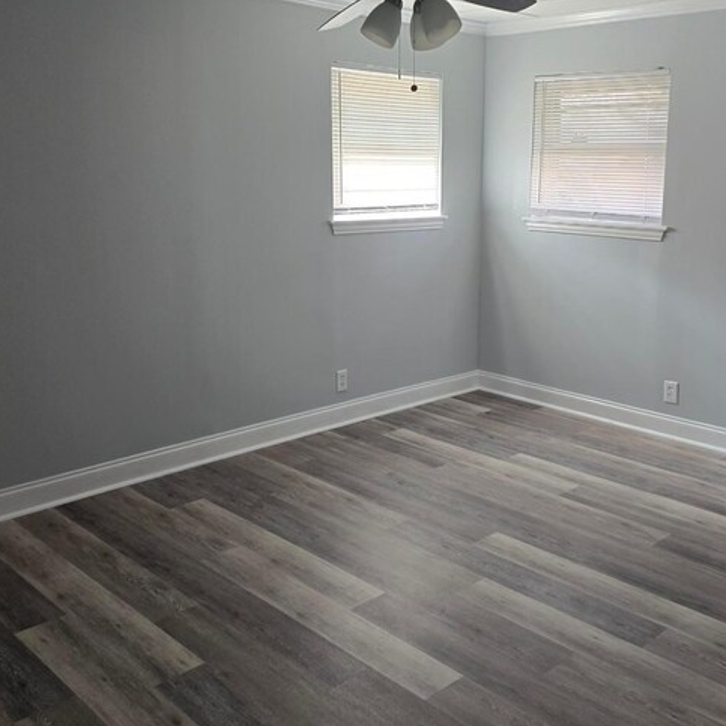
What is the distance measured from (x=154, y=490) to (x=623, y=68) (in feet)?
11.3

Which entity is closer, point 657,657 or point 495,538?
point 657,657

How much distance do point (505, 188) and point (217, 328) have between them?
222 centimetres

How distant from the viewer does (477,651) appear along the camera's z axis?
289 centimetres

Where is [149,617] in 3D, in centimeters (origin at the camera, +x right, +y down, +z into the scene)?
(-74, 88, 310)

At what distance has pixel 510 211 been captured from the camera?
5.61 metres

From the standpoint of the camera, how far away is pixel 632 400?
5.19 meters

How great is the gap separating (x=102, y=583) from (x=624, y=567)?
2.01m

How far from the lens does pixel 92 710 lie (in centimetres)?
260

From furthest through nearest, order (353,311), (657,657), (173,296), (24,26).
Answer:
(353,311) → (173,296) → (24,26) → (657,657)

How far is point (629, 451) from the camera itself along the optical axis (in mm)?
4794

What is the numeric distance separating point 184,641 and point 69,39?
8.35ft

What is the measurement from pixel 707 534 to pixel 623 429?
147 centimetres

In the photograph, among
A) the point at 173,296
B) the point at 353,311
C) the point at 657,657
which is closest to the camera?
the point at 657,657

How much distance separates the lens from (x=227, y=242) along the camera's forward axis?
4.48 metres

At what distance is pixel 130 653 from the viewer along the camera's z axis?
9.46 feet

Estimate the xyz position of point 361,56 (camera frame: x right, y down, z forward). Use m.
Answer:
(-0.01, -1.74, 4.86)

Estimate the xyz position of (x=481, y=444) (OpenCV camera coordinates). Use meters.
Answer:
(0.67, 0.46, 4.91)

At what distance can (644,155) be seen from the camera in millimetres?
4859

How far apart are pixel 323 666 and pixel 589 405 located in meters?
3.10

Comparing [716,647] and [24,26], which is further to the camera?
[24,26]

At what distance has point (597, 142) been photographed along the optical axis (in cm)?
509

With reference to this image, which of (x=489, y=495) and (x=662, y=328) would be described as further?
(x=662, y=328)
